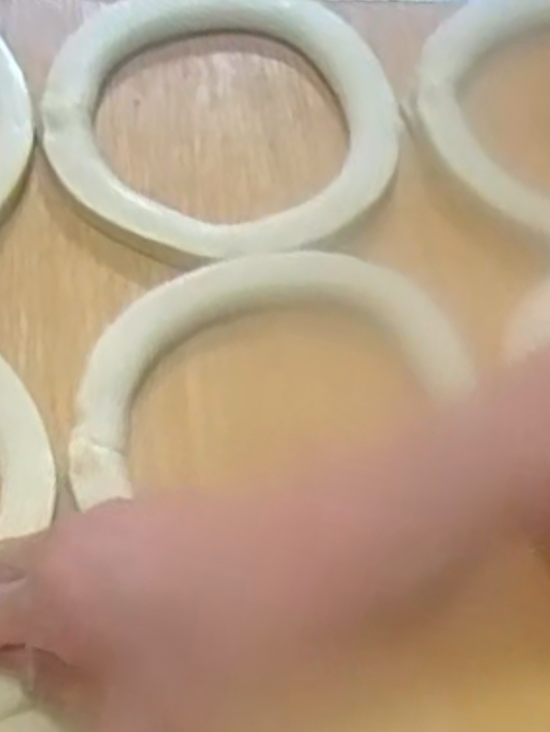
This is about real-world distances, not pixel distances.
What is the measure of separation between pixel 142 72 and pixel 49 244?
0.387 ft

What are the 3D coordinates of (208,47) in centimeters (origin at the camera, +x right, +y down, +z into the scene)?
(-3.5, -15.9, 59.3)

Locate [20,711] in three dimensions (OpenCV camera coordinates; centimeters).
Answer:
(-9.1, 12.4, 38.6)

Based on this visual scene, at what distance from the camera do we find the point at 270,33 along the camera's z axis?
60.0 cm

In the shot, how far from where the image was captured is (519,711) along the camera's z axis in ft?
1.36

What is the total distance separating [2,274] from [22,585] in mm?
191

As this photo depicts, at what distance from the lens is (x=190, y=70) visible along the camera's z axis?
591 mm

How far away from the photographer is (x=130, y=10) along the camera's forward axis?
23.25 inches

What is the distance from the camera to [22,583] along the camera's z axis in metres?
0.36

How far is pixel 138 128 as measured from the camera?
1.873 feet

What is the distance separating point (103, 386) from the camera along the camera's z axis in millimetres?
466

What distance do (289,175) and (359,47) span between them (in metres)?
0.09

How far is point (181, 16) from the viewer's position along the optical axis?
59.1 centimetres

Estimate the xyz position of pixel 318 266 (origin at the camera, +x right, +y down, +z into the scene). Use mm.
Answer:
(18, -43, 509)

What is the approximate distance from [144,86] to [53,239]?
107 mm

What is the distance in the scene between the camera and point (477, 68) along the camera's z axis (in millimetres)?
602
